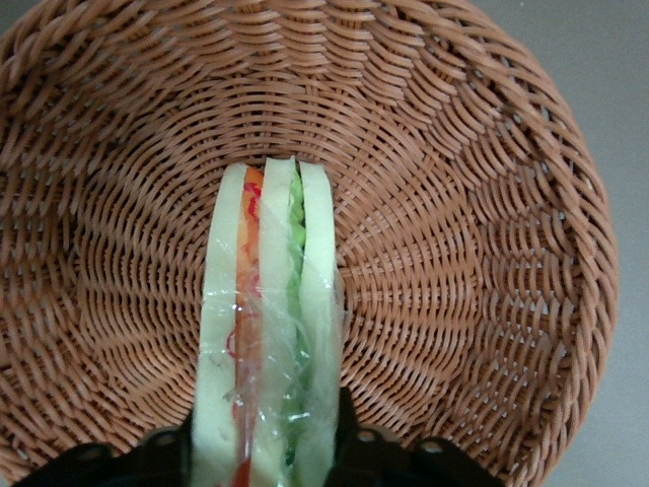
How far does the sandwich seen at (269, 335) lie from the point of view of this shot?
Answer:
~13.3 centimetres.
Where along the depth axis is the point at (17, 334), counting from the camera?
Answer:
~18.6 centimetres.
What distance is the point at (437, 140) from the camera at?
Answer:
~18.7 centimetres.
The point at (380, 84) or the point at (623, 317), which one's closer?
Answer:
The point at (380, 84).
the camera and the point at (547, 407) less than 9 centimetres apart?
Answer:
Nope.
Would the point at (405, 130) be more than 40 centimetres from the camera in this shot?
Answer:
Nope.
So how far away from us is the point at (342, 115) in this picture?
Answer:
~18.9 centimetres.
